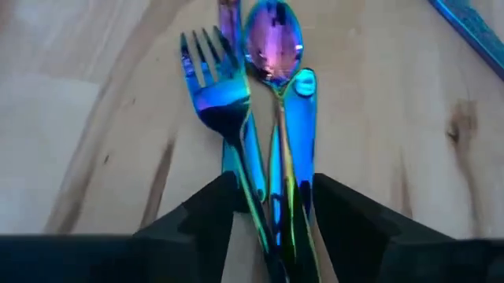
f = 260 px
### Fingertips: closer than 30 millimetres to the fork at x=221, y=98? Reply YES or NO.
NO

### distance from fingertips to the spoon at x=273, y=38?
6.8 centimetres in a straight line.

